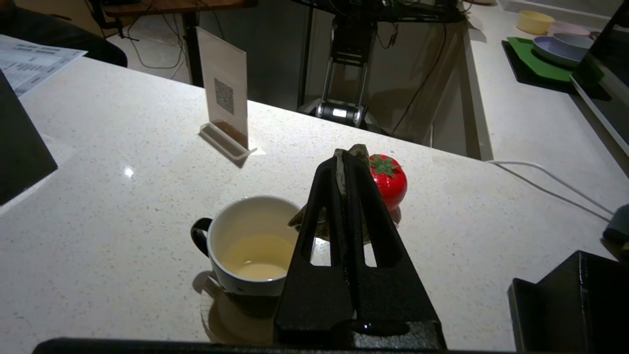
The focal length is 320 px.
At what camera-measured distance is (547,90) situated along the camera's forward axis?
75.4 cm

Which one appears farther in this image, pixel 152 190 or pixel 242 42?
pixel 242 42

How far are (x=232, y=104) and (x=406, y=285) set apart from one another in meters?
0.428

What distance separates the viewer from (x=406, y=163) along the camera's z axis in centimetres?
51.2

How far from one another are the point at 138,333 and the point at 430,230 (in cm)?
34.6

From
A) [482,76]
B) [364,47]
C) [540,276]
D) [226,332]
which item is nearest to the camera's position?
[226,332]

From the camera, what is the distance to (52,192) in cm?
40.1

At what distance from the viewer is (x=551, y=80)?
0.765 meters

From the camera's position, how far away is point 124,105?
55.2cm

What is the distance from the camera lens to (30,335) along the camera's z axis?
0.282 m

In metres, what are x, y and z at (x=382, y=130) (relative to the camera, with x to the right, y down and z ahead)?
(0.359, -0.258, 1.694)

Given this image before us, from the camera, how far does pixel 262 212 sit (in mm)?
303

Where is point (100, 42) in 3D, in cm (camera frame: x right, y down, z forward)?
(-90.5, -57.2, 132.4)

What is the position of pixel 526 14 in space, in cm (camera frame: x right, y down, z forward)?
(73.5, -56.9, 109.3)

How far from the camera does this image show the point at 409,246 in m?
0.393

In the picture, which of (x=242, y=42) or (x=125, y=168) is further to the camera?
(x=242, y=42)

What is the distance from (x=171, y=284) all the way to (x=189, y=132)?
27.2cm

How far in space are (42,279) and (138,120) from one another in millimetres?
286

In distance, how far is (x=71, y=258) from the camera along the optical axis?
0.338 m

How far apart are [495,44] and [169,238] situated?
105.6cm

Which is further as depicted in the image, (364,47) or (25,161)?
(364,47)

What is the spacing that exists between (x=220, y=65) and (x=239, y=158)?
5.29 inches

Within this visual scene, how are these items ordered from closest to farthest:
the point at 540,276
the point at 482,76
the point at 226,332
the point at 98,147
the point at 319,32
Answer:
1. the point at 226,332
2. the point at 540,276
3. the point at 98,147
4. the point at 482,76
5. the point at 319,32
